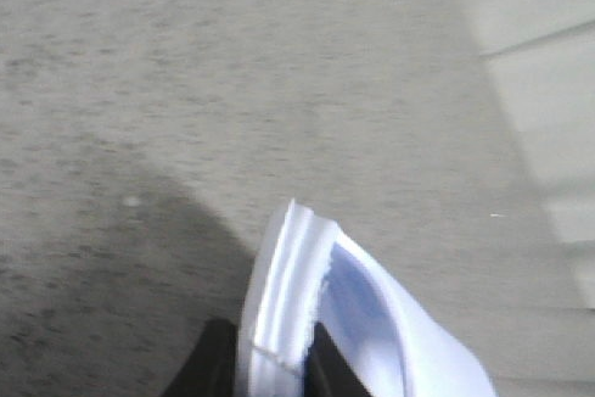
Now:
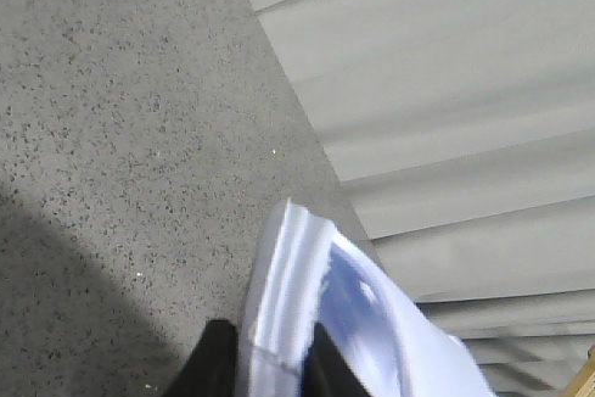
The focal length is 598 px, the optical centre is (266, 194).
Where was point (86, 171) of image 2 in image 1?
hidden
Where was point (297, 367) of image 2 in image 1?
moved
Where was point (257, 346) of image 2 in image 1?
moved
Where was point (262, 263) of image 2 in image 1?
moved
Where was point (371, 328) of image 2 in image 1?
moved
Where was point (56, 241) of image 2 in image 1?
hidden
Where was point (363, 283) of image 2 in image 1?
moved
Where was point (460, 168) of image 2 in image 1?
out of view
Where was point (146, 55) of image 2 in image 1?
[377, 123]
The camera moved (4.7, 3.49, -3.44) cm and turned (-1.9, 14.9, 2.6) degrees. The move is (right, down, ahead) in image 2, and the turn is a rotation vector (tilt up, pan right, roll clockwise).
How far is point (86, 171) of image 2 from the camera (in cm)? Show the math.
Match in image 1: hidden, so can't triangulate
Estimated depth ≈ 31.5 cm
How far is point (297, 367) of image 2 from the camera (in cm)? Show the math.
Match in image 1: it moved, so can't triangulate
Estimated depth ≈ 9.6 cm
